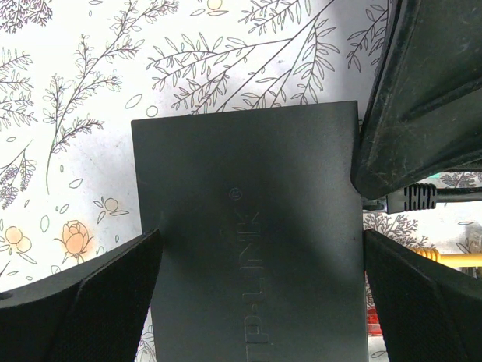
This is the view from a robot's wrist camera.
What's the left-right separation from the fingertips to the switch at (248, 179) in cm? Left 0.6 centimeters
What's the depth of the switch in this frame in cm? 14.5 centimeters
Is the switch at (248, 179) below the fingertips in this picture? No
